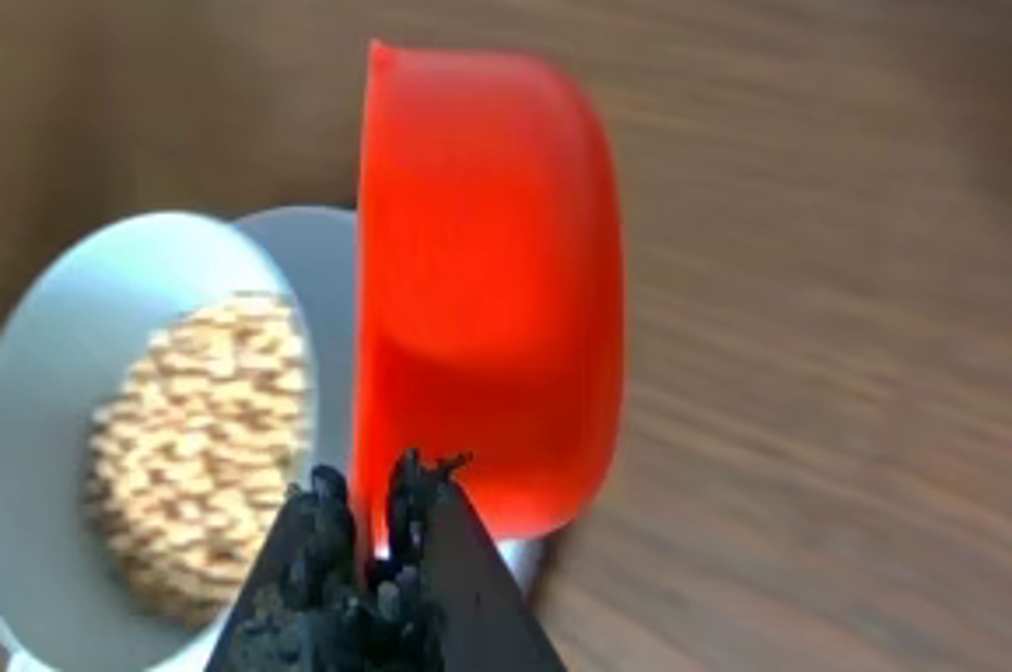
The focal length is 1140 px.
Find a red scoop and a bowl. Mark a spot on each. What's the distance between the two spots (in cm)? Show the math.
Red scoop: at (488, 369), depth ≈ 11.9 cm
Bowl: at (162, 264), depth ≈ 32.5 cm
Offset in the image plane ≈ 6.7 cm
Depth offset = 32.5 − 11.9 = 20.6 cm
Distance = √(offset in the image plane² + depth offset²) = √(6.7² + 20.6²) = 21.7 cm
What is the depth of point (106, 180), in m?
0.459
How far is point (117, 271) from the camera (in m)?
0.328
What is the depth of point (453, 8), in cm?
38.8
